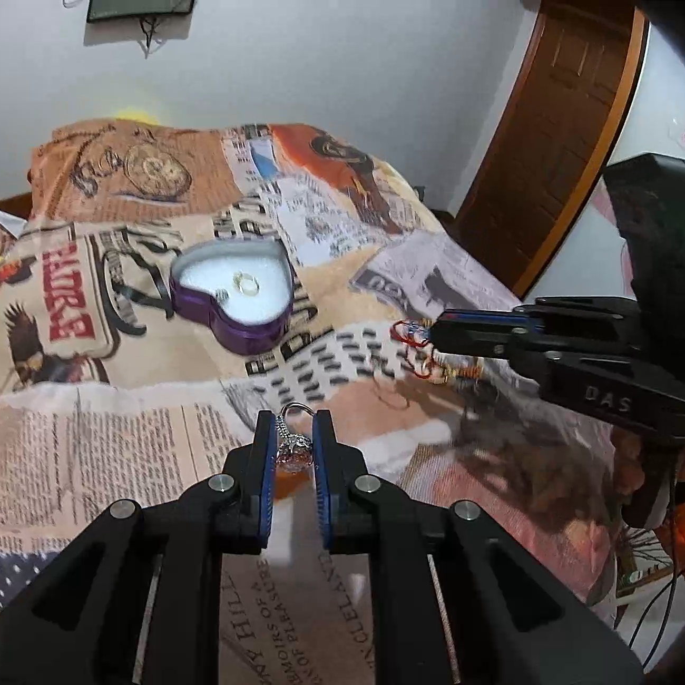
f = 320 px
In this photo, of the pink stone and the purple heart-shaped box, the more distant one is the purple heart-shaped box.
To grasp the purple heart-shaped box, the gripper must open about 0.096 metres.
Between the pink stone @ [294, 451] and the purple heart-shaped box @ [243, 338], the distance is 0.118 metres.
